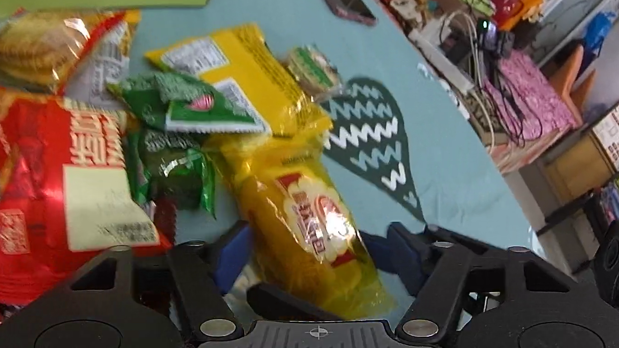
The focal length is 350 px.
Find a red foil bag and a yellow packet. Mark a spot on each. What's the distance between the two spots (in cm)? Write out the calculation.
Red foil bag: at (66, 204), depth ≈ 9.1 cm
Yellow packet: at (232, 59), depth ≈ 21.6 cm
Difference in the image plane ≈ 8.2 cm
Depth difference = 21.6 − 9.1 = 12.5 cm
Straight-line distance = √(difference in the image plane² + depth difference²) = √(8.2² + 12.5²) = 14.9 cm
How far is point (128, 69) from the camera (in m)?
0.183
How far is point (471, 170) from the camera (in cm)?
37.2
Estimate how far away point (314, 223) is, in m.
0.161
